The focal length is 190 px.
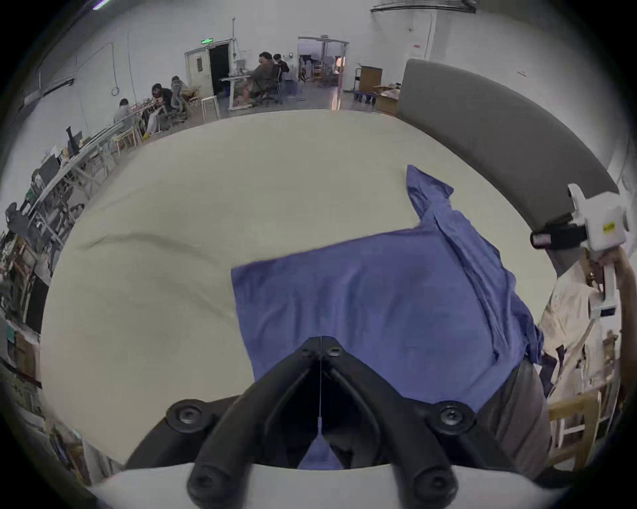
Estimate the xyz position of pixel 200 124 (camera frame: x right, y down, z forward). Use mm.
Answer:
(-2146, -2381, 2451)

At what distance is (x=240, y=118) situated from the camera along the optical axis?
0.866 metres

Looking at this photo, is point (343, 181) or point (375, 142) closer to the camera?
point (343, 181)

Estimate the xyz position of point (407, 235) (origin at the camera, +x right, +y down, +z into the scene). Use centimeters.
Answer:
(17.8, -3.9, 35.2)

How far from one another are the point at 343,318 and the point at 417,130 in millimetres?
1252

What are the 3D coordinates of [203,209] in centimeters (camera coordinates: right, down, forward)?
(-26.2, -10.4, 37.1)

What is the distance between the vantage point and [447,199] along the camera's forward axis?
0.431 metres

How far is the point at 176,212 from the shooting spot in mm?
364

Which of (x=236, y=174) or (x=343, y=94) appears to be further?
(x=343, y=94)

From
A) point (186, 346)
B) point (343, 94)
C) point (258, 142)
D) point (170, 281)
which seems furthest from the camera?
point (343, 94)

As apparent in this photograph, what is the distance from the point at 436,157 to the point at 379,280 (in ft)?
2.478

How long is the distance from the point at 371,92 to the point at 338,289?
5.672 metres

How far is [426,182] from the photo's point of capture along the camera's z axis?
0.455 m

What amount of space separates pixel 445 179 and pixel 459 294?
477 mm

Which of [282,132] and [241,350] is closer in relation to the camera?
[241,350]

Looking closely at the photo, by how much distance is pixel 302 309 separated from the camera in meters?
0.257

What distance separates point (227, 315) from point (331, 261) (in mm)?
181

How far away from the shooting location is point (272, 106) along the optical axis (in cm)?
306.3

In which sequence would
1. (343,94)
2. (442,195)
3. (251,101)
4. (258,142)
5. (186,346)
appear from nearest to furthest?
(186,346), (442,195), (258,142), (251,101), (343,94)

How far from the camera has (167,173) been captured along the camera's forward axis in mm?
480

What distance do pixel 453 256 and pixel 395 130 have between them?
88.9cm

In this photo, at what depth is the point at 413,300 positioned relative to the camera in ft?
0.886

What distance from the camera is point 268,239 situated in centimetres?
33.1
